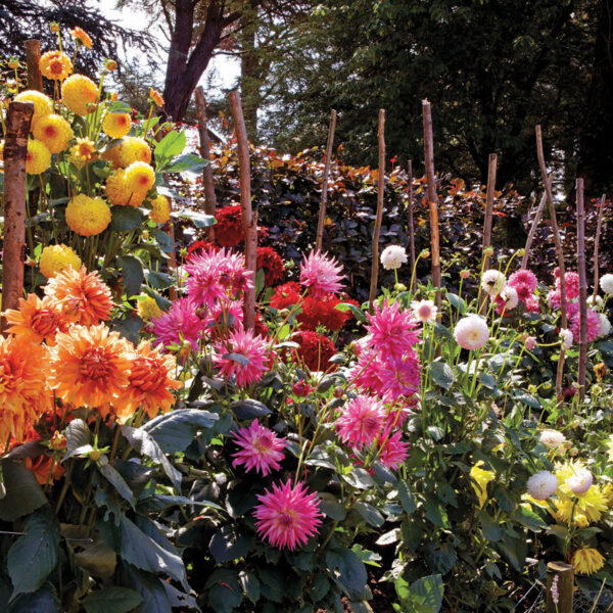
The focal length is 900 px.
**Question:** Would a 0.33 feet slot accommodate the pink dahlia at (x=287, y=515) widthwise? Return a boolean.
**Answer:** False

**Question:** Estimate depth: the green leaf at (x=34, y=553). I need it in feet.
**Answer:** About 5 feet

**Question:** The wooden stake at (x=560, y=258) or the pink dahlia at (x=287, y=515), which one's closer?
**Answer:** The pink dahlia

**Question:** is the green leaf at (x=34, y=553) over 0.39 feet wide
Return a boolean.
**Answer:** False

